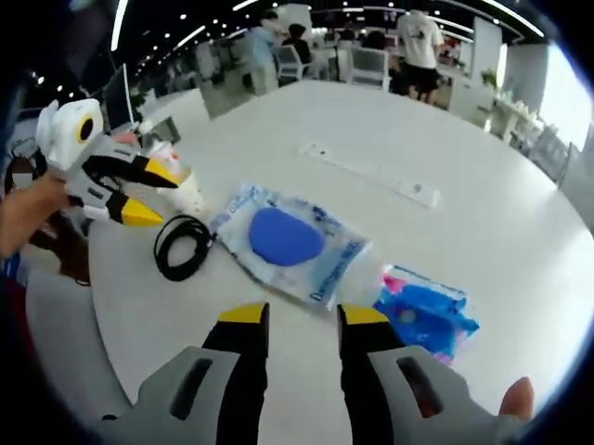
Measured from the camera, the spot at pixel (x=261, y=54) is 205 cm away.
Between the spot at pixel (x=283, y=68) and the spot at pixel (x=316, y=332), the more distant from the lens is the spot at pixel (x=283, y=68).
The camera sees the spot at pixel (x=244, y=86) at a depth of 353 cm.
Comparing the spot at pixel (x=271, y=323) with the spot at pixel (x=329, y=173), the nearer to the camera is the spot at pixel (x=271, y=323).
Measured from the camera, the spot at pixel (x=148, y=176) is 17 cm away.
